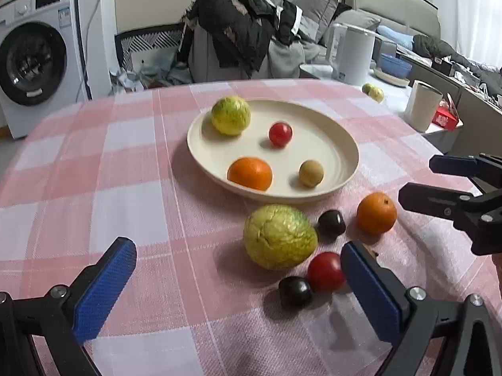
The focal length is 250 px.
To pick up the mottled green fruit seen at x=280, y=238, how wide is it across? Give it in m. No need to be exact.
Something like 0.05 meters.
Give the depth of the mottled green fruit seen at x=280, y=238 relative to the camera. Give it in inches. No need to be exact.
The depth is 6 inches.
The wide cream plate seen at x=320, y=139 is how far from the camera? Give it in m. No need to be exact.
It's about 0.31 meters away.
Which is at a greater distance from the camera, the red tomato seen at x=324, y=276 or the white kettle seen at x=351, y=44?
The more distant is the white kettle.
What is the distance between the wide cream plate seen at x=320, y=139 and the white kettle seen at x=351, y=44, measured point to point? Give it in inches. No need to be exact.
~25 inches
